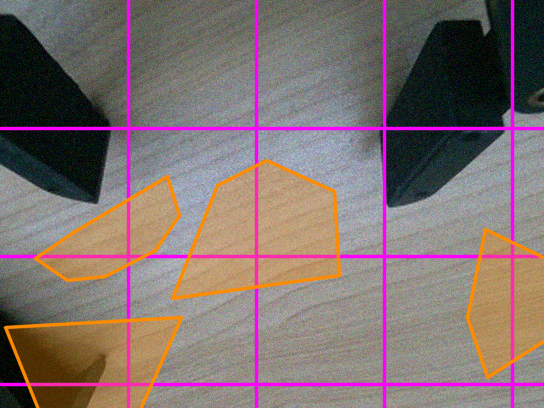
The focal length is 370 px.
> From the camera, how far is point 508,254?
12.4cm
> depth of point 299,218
12.0cm
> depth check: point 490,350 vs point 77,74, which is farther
point 490,350
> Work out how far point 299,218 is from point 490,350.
9.9cm
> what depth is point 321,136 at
10.7cm
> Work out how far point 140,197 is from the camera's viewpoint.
11.8cm
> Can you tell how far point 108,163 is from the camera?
11.3cm
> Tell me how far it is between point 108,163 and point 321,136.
6.5cm
